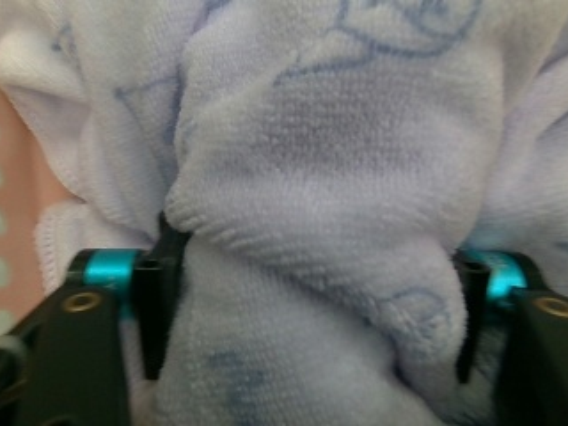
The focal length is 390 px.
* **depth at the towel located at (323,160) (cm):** 6.9
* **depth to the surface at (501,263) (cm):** 8.4
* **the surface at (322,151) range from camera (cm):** 6.8
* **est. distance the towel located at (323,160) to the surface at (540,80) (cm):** 5.4
